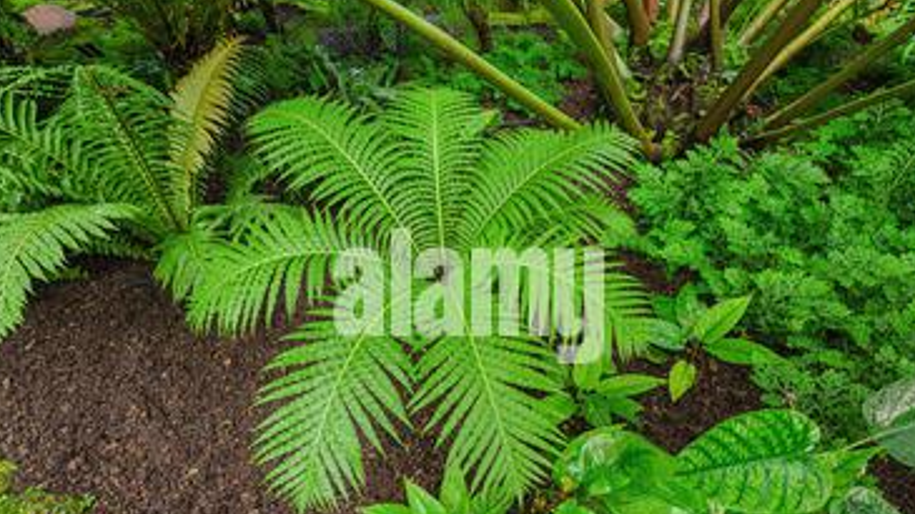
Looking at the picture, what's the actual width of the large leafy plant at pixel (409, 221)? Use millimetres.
685 mm

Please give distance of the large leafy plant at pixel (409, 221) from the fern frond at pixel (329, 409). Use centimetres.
40.1 cm

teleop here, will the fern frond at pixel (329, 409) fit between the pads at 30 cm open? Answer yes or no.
yes

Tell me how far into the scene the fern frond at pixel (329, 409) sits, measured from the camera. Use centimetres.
87.2 cm

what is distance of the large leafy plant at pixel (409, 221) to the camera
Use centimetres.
115.4 cm

